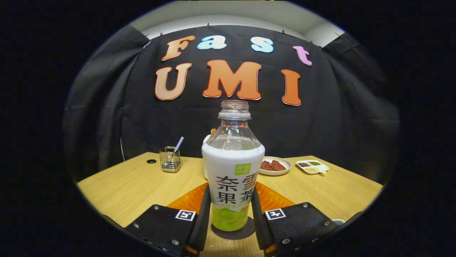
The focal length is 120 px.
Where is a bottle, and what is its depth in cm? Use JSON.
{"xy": [232, 171], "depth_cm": 9.0}
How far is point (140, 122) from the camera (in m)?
0.649
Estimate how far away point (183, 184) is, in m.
0.330
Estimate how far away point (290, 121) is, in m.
0.685
